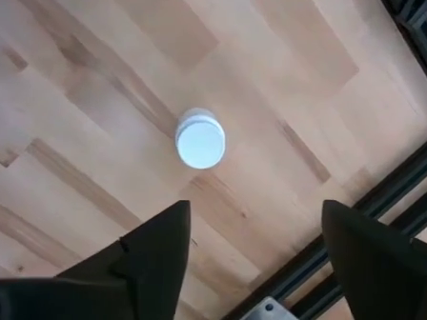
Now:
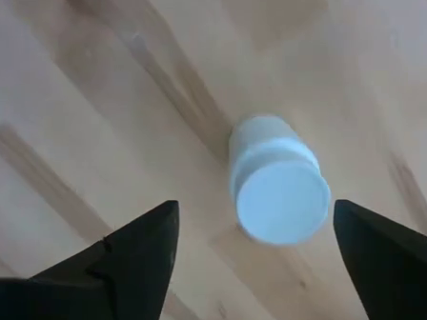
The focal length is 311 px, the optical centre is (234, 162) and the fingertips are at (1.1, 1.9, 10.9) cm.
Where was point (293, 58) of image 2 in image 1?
[205, 73]
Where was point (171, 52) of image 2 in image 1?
[133, 80]
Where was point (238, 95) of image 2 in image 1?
[177, 99]
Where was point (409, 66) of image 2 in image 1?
[273, 67]
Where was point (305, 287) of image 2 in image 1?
[245, 217]
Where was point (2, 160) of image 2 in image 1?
[37, 161]
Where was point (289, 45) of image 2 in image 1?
[201, 65]
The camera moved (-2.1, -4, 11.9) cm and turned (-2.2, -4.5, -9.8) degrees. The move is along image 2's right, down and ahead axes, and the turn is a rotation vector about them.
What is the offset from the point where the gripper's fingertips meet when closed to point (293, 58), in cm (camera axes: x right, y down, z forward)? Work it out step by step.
Same point in image 1: (205, 73)
Lens distortion: small
With the camera's turn undone = (205, 73) rotated by (2.2, 4.5, 9.8) degrees = (246, 59)
Shift in x = 246 − 293 = -47 px
Pixels from centre = 246 − 234 = 12 px
Depth = (focal length × move right − pixels from centre × move ahead) ÷ shift = (311 × (-2.1) − 12 × 11.9) ÷ (-47) = (-653.1 − 142.8) ÷ (-47) = -795.9 ÷ (-47) = 16.9 cm
Right of the camera = (x − centre x) × depth ÷ focal length = (293 − 234) × 16.9 ÷ 311 = 3.2 cm
Down from the camera = (y − centre y) × depth ÷ focal length = (58 − 162) × 16.9 ÷ 311 = -5.7 cm
From the fingertips = (right, down, depth) − fingertips = (3.2, -5.7, 16.9) − (1.1, 1.9, 10.9) = (2.1, -7.6, 6.0) cm
Between the fingers? no
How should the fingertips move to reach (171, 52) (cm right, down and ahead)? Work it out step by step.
Same point in image 1: (133, 80)
Lens distortion: small
With the camera's turn undone = (133, 80) rotated by (2.2, 4.5, 9.8) degrees = (174, 55)
Shift in x = 174 − 171 = 3 px, too small to triangulate
Estimated depth ≈ 16.1 cm
Right of the camera = (x − centre x) × depth ÷ focal length = (171 − 234) × 16.1 ÷ 311 = -3.3 cm
Down from the camera = (y − centre y) × depth ÷ focal length = (52 − 162) × 16.1 ÷ 311 = -5.7 cm
From the fingertips = (right, down, depth) − fingertips = (-3.3, -5.7, 16.1) − (1.1, 1.9, 10.9) = (-4.4, -7.6, 5.2) cm
Between the fingers? no
